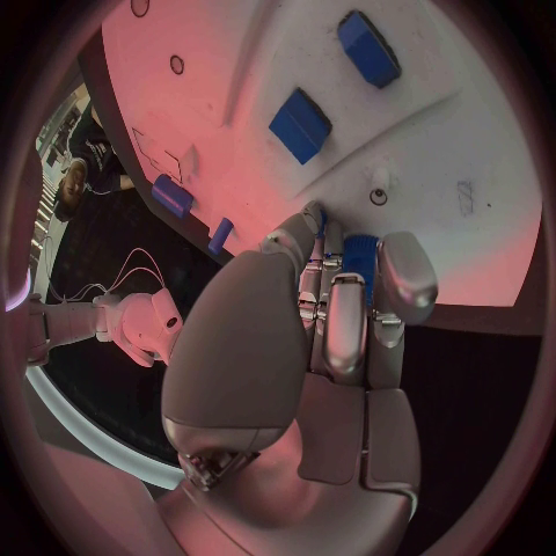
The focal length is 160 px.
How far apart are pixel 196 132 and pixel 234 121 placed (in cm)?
4.6

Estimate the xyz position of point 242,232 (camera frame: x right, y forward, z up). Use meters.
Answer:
(-0.049, 0.202, 0.049)

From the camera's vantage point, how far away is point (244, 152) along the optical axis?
0.327 ft

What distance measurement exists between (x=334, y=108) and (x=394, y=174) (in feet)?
0.144

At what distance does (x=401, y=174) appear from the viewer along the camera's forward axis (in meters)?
0.062

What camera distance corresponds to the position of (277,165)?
0.095m

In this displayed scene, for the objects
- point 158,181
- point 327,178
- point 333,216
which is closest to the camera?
point 327,178

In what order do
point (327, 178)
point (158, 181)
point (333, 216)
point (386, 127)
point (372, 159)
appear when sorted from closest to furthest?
1. point (386, 127)
2. point (372, 159)
3. point (327, 178)
4. point (333, 216)
5. point (158, 181)

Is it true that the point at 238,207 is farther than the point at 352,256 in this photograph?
Yes

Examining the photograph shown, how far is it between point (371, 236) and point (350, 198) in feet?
0.110

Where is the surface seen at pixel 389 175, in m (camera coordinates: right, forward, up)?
(0.061, 0.067, 0.046)

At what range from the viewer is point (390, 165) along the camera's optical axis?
2.46 inches

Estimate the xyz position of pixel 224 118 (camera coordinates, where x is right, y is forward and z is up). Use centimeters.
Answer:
(-3.6, 7.8, 8.3)

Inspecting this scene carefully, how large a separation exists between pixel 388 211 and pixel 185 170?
0.180m

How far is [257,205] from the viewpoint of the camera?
0.494 ft

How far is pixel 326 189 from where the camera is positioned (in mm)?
100

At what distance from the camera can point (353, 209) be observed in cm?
10.1

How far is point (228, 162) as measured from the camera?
0.117 m

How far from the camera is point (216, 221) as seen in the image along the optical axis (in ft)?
0.698

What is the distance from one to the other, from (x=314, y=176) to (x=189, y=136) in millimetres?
115

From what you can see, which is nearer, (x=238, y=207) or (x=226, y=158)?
(x=226, y=158)

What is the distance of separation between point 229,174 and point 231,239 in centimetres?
11.0

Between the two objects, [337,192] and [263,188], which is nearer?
[337,192]
